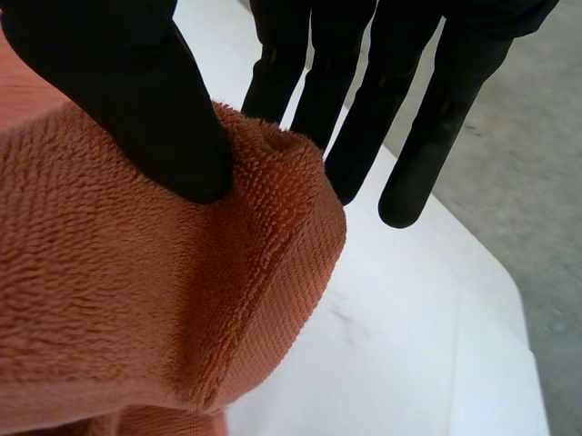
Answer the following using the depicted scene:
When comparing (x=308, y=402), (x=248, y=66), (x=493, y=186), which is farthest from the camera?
(x=493, y=186)

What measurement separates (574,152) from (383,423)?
0.472 metres

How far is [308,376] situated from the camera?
0.711 feet

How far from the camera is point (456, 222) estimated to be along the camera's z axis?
1.882 ft

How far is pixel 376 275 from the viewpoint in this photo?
32.7 centimetres

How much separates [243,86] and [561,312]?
0.601m

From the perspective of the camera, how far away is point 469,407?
290 millimetres

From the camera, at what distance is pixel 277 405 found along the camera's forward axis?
19.5 cm

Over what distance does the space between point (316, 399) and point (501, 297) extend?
392mm

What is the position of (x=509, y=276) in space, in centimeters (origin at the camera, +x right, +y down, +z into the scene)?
(35.7, 9.9, 57.2)

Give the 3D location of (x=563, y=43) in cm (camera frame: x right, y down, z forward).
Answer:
(34.7, -21.7, 44.7)

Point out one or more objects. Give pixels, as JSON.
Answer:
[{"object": "orange towel", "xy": [136, 301]}]

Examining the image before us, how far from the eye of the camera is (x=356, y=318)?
27.4 cm

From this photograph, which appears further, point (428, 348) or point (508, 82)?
point (508, 82)

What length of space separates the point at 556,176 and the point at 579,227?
0.277 ft

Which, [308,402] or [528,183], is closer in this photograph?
[308,402]

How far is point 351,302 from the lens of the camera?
0.283 meters

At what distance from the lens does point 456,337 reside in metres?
0.344
